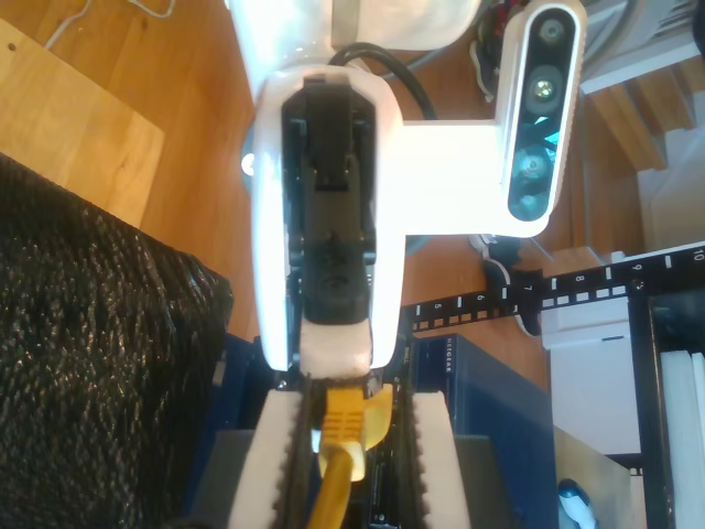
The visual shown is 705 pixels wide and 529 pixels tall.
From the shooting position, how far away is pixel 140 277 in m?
0.592

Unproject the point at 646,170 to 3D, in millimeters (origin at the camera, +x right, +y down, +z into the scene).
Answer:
(1953, -626, 4626)

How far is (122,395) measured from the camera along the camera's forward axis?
0.563 metres

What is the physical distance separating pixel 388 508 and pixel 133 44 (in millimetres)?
1718

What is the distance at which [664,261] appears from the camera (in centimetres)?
52.2

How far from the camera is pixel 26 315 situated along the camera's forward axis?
505 mm

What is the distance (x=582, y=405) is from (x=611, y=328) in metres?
0.421

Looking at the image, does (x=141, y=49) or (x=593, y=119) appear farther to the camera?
(x=593, y=119)

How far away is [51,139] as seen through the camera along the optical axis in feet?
2.165

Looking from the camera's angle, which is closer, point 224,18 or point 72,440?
point 72,440

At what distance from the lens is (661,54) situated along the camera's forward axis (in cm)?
368.8

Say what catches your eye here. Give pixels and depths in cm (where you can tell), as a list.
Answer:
- cable (332, 489)
- numbered rack rail (595, 281): 54.7 cm

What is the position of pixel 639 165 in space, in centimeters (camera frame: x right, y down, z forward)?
(190.4, -65.5, 461.7)

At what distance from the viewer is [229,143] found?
7.005 ft

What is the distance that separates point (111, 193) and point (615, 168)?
161.53 inches

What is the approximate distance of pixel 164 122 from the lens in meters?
1.940

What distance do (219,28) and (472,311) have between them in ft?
6.185

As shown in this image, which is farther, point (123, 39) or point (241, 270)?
point (241, 270)
